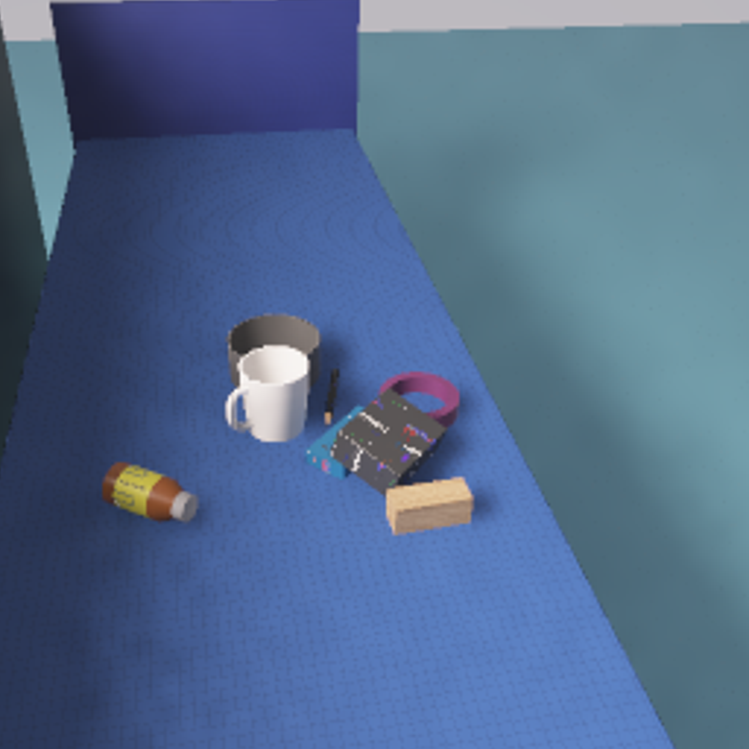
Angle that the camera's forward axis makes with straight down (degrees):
56
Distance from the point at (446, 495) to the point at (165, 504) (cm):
29.3
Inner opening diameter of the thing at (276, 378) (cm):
7.7
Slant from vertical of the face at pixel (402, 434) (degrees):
73
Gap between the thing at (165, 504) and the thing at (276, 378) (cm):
10.6
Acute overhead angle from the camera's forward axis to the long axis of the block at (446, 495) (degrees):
74
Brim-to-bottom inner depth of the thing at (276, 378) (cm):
8.6
